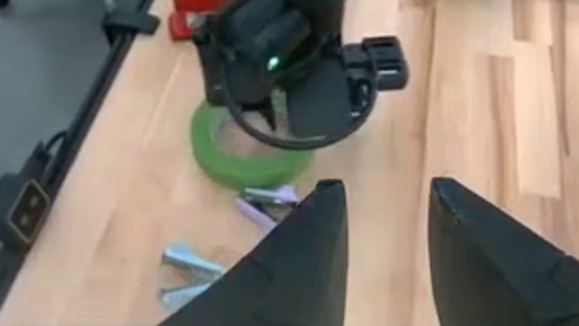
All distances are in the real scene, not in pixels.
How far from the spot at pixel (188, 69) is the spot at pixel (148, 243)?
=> I get 20.3 centimeters.
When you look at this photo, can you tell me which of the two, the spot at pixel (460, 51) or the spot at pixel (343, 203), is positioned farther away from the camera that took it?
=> I'd go with the spot at pixel (460, 51).
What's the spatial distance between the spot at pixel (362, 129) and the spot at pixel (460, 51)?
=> 16.4 centimeters
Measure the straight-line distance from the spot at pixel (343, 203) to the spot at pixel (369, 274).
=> It comes to 45.3 centimeters.
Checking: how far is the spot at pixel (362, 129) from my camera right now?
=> I'd say 61.7 centimeters.
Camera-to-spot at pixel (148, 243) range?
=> 55.6 centimeters from the camera.
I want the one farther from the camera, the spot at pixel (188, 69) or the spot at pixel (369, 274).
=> The spot at pixel (188, 69) is deeper.
